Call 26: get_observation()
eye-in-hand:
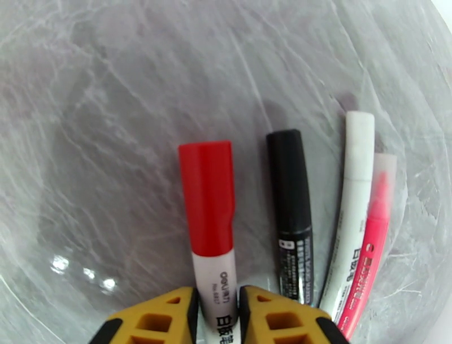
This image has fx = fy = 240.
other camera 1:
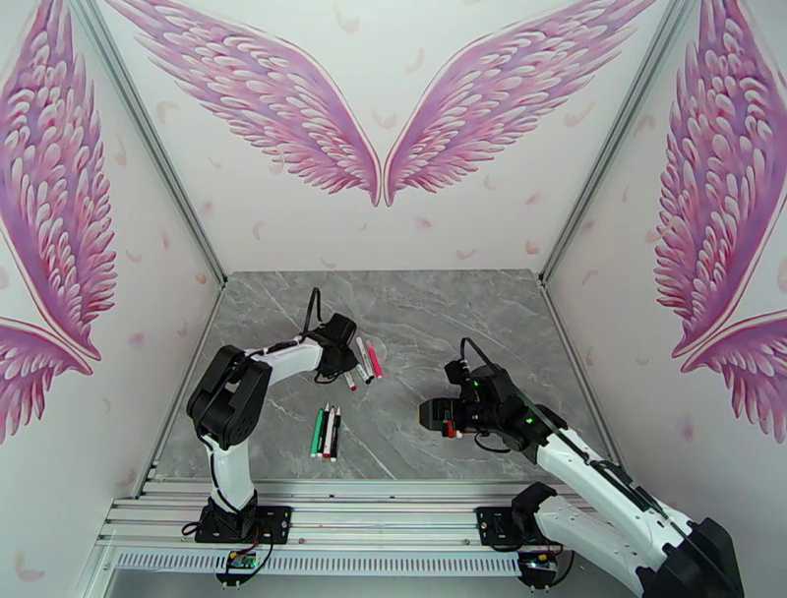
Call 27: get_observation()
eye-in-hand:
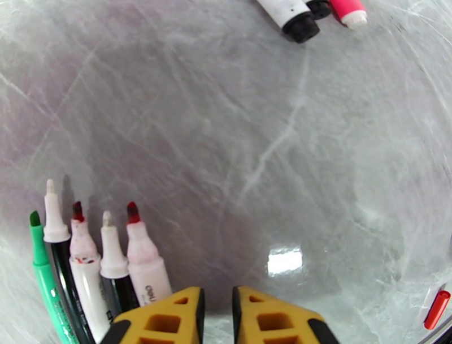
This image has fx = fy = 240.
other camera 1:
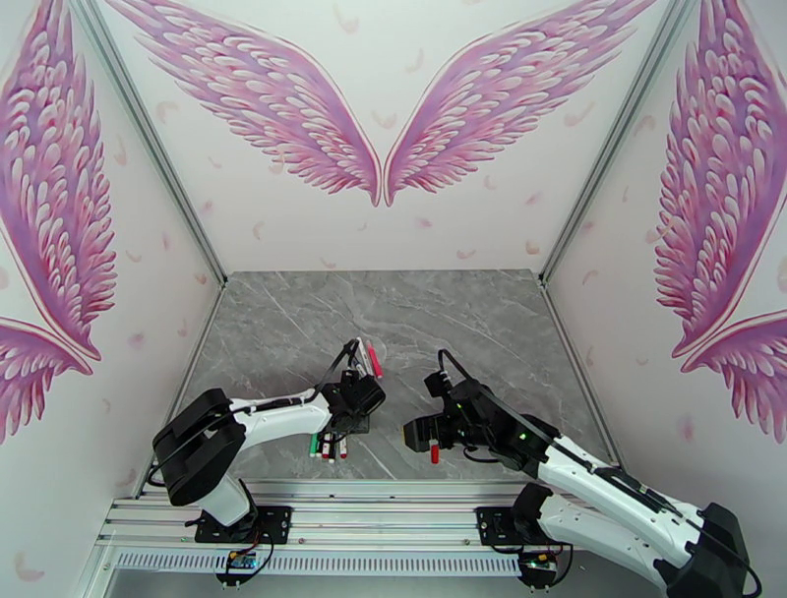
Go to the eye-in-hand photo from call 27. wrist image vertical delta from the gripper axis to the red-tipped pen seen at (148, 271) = 0.5in up
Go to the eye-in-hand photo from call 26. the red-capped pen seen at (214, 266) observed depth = 3.0in
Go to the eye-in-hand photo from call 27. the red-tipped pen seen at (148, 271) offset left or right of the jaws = 1.2in left
